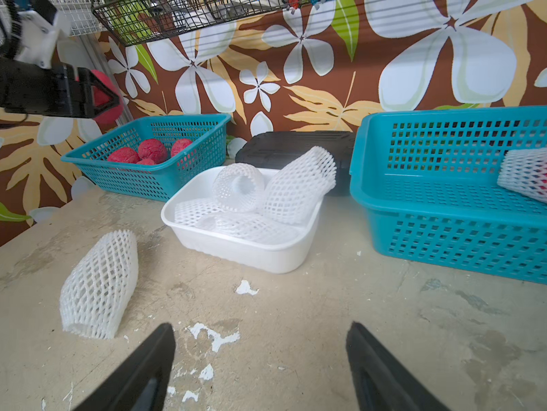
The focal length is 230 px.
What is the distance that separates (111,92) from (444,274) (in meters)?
0.558

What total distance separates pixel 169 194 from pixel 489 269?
0.497 m

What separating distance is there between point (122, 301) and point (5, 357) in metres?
0.166

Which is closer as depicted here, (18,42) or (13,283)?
(18,42)

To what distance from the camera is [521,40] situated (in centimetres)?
35.2

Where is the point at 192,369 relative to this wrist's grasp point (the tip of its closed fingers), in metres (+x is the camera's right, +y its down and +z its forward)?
(-0.082, 0.113, 0.147)

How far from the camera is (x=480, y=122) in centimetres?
37.7

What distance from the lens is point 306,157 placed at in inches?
11.98

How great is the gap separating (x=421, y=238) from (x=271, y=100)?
0.407 m

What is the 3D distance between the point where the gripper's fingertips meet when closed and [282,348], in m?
0.179

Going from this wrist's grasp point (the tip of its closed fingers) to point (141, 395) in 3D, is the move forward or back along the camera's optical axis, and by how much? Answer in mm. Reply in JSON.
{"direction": "back", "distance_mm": 25}

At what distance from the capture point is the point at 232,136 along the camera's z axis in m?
0.628

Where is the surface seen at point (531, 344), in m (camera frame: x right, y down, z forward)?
(0.237, 0.119, 0.229)

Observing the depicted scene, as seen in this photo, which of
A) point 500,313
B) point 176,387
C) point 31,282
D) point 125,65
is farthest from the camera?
point 125,65

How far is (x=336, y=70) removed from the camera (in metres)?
0.452

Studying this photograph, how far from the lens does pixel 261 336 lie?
10.20 inches

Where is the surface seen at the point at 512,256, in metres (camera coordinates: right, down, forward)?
(0.240, 0.048, 0.248)

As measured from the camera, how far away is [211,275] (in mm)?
332

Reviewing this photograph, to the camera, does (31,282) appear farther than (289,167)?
Yes

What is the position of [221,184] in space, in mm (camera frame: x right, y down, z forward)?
(-78, -29, 338)

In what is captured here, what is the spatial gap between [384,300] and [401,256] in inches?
2.42

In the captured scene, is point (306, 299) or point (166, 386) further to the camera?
point (306, 299)

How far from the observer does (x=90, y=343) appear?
0.275m

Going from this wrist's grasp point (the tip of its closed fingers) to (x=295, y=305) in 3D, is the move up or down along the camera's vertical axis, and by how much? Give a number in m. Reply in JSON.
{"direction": "down", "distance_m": 0.063}

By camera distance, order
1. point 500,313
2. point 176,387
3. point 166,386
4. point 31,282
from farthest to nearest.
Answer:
point 31,282 > point 500,313 > point 176,387 > point 166,386

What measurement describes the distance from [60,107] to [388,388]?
45.8 centimetres

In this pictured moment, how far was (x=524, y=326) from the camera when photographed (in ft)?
0.790
